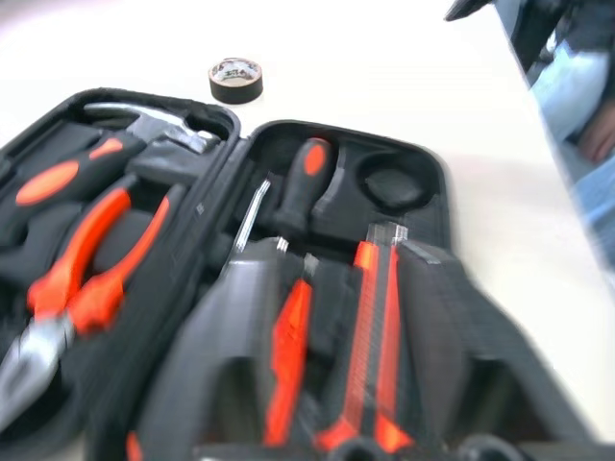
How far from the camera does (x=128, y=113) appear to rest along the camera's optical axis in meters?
0.291

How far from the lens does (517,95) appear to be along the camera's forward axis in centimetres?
36.4

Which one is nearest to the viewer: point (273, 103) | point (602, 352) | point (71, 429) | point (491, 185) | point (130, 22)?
point (71, 429)

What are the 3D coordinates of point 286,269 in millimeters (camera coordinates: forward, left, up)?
(208, 11, -20)

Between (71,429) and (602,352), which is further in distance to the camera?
(602,352)

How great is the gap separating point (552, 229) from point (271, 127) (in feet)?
0.695

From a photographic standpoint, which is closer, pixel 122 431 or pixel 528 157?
pixel 122 431

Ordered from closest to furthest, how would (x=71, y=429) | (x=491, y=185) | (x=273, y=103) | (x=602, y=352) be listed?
(x=71, y=429) < (x=602, y=352) < (x=491, y=185) < (x=273, y=103)

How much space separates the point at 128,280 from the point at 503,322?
7.04 inches

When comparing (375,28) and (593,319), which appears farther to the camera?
(375,28)

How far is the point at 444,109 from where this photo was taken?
1.128 ft

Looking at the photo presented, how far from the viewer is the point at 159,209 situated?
9.01 inches

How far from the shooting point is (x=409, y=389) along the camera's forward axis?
170 millimetres

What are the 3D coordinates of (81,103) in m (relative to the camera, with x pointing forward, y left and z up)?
(0.290, 0.174, 0.101)

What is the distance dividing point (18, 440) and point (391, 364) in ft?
0.525

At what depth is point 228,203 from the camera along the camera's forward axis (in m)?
0.236

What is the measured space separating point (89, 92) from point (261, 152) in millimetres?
148

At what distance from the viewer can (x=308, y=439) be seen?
0.517ft

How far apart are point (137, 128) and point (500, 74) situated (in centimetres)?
35.2

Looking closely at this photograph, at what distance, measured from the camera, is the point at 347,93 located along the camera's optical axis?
1.169 feet

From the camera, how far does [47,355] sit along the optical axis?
17.2cm

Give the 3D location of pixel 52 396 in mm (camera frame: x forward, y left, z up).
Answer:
(166, 112, -72)

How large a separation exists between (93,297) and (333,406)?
0.129 m
